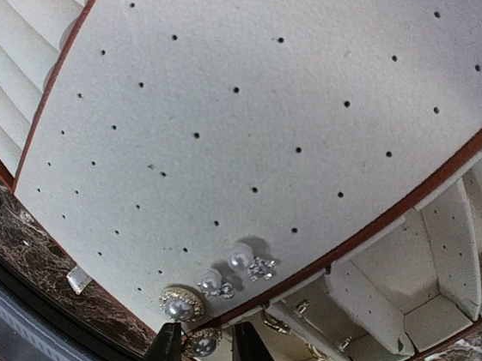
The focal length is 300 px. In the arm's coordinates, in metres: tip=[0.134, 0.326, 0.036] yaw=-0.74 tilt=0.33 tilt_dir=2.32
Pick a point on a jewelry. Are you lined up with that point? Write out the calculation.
Jewelry: at (182, 305)
Where the gripper would land: (208, 330)
Offset right in the image ≈ -0.007 m
Offset up in the image ≈ 0.015 m
Image right, in the arm's axes = (cos(yaw), sin(yaw)) = (cos(-0.74), sin(-0.74)) = (0.738, -0.674)
Image up, in the arm's axes = (-sin(yaw), cos(yaw)) = (0.674, 0.738)
Move = offset right × image right + offset up × image up = -0.007 × (0.738, -0.674) + 0.015 × (0.674, 0.738) = (0.005, 0.016) m
Target = tip + move = (0.134, 0.326) + (0.005, 0.016) = (0.139, 0.342) m
Length of the move = √(0.005² + 0.016²) = 0.017 m
Lined up (within 0.02 m)? 0.017 < 0.02, so yes
